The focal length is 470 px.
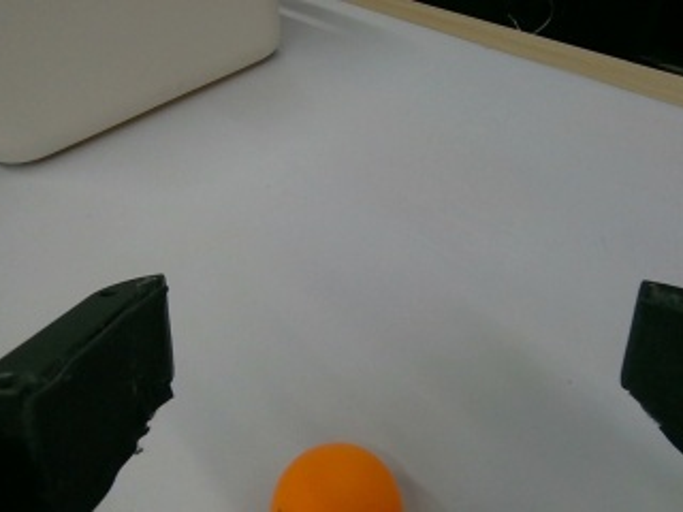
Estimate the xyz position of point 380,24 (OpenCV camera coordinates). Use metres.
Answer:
(0.037, -0.213, 0.425)

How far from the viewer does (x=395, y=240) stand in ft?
0.785

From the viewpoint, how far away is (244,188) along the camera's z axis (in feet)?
0.908

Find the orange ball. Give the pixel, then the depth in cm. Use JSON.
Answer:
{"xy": [334, 483], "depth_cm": 13.1}

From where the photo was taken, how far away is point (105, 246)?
252 mm

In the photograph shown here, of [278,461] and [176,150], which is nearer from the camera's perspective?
[278,461]

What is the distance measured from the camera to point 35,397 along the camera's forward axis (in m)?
0.048

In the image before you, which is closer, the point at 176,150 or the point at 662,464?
the point at 662,464

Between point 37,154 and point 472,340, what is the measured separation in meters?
0.290

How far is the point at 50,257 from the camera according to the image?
0.820 ft

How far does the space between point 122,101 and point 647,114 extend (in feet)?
1.150

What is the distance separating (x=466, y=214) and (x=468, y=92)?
0.428 ft

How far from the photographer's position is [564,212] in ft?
0.798

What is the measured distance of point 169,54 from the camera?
1.059 ft

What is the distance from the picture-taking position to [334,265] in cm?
23.0

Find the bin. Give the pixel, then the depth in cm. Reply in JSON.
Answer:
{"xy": [80, 65], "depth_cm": 28.7}

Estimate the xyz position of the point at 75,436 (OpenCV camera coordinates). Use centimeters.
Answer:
(-3.1, 2.1, 5.4)

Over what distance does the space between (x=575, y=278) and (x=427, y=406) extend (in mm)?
96

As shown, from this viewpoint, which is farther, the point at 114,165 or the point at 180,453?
the point at 114,165
